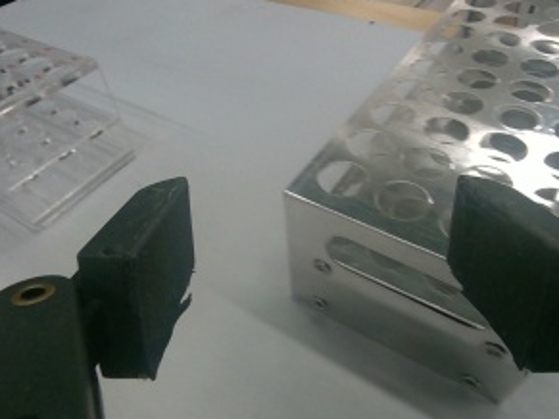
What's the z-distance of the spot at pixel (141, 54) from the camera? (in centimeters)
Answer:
Around 39.5 cm
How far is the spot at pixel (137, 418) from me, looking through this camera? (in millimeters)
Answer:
Around 173 mm
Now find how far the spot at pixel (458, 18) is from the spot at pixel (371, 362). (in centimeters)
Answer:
Around 20.5 cm
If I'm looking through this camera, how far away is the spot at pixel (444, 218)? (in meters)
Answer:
Around 0.140 m
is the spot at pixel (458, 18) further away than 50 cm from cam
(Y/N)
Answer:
N
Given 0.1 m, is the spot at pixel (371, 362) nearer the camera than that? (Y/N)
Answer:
N
